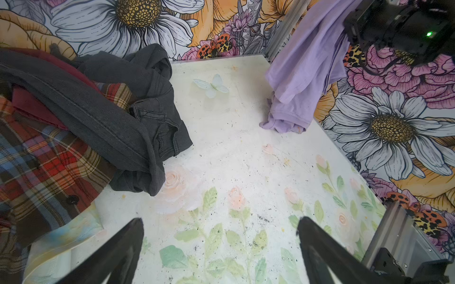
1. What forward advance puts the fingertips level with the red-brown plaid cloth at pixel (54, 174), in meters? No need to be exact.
0.11 meters from the fingertips.
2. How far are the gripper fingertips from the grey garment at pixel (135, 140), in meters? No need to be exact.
Around 0.20 meters, I'd say.
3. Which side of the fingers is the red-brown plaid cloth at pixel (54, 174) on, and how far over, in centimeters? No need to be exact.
Maybe 22 centimeters to the left.
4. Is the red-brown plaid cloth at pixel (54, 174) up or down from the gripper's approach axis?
Move the gripper down.
